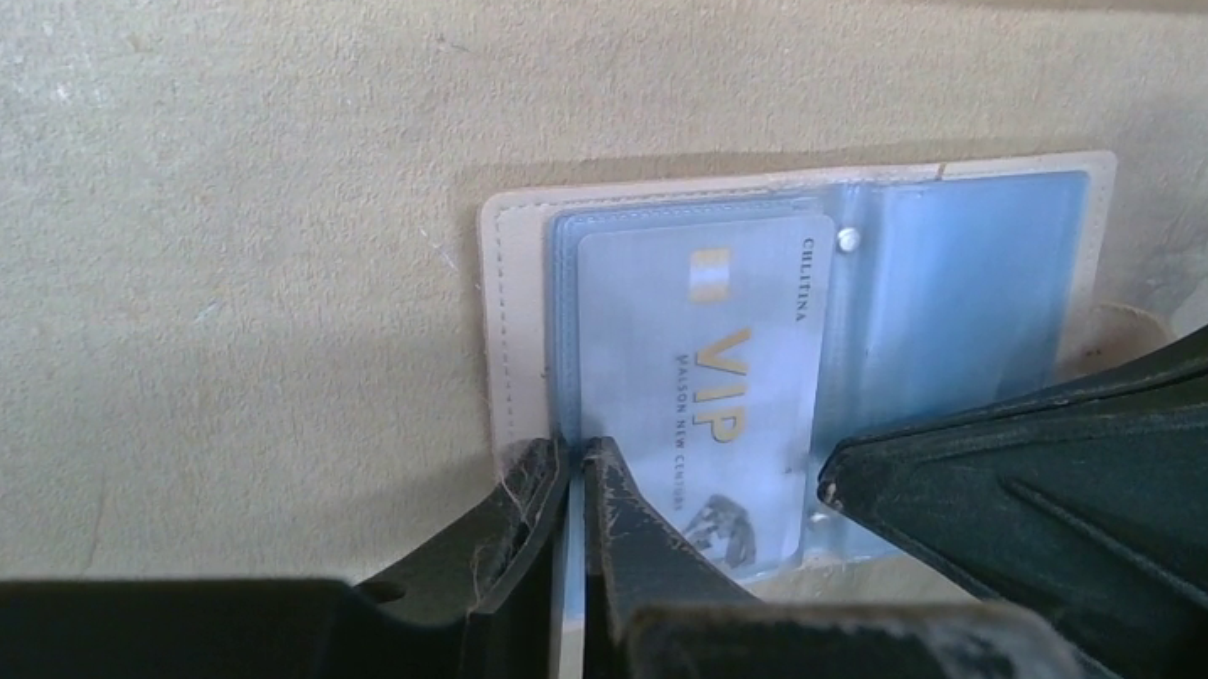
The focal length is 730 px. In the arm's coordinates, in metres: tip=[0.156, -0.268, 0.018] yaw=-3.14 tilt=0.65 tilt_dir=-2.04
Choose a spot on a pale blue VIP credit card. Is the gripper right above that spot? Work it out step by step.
Pale blue VIP credit card: pixel (700, 295)
Spot straight below the gripper: (563, 435)
Error right in the image ≈ 0.029 m
Error up in the image ≈ 0.030 m
Image right, in the arm's axes = (cos(yaw), sin(yaw)) = (cos(-3.14), sin(-3.14)) = (-1.000, -0.002)
Image up, in the arm's axes = (-sin(yaw), cos(yaw)) = (0.002, -1.000)
Move = error right × image right + error up × image up = 0.029 × (-1.000, -0.002) + 0.030 × (0.002, -1.000) = (-0.029, -0.030) m
Goal = tip + move = (0.156, -0.268) + (-0.029, -0.030) = (0.127, -0.298) m
Distance to move = √((-0.029)² + (-0.030)²) = 0.042 m
Lined up (within 0.02 m)? 0.042 ≥ 0.02, so no
